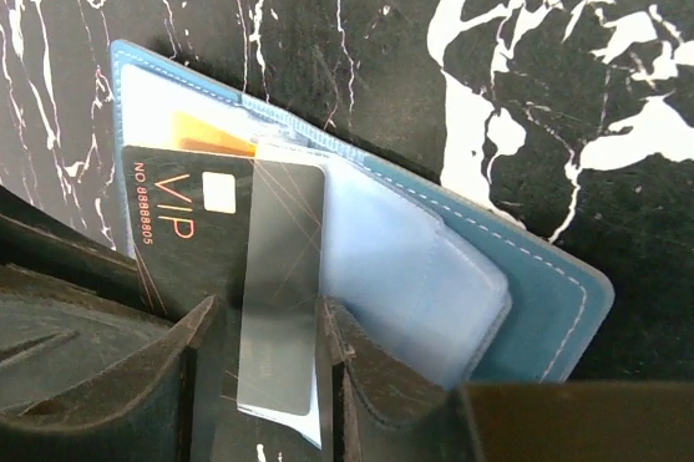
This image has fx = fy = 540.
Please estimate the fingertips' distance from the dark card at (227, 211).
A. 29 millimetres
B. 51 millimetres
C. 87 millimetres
A. 29 millimetres
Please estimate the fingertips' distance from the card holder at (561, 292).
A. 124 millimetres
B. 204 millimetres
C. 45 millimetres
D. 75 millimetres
D. 75 millimetres
